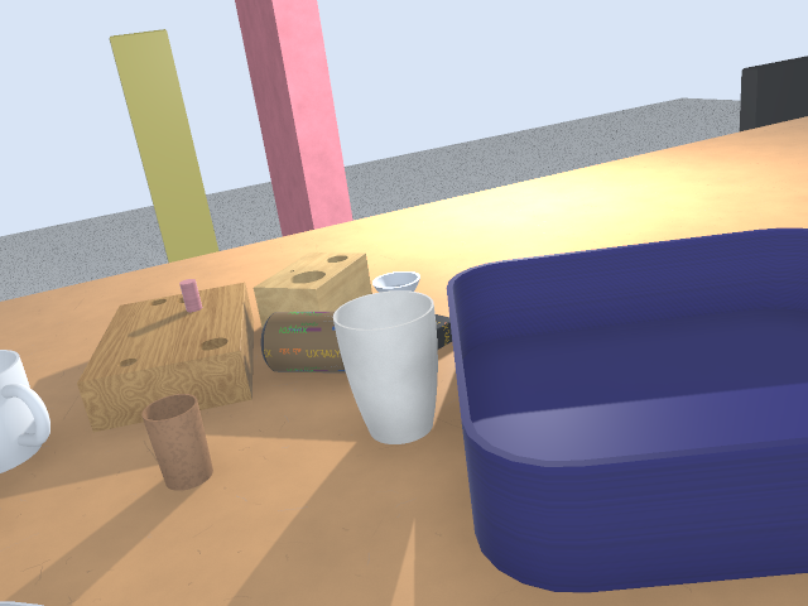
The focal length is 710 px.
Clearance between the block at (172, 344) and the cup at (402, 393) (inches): 4.4 inches
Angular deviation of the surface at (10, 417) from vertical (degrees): 3 deg
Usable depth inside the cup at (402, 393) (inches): 3.5 inches
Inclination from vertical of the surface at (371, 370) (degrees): 5 deg
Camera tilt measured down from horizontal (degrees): 21 deg
